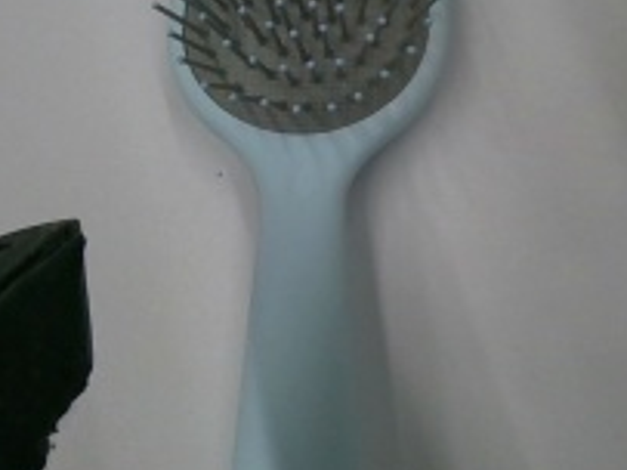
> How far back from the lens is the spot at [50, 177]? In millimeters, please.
182 millimeters.
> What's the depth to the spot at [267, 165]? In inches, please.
6.4 inches.
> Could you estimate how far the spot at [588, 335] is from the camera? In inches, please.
6.4 inches.
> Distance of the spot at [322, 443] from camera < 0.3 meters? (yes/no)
Yes.
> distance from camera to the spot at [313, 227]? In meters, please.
0.160 meters.
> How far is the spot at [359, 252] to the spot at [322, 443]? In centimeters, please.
4.7 centimeters.
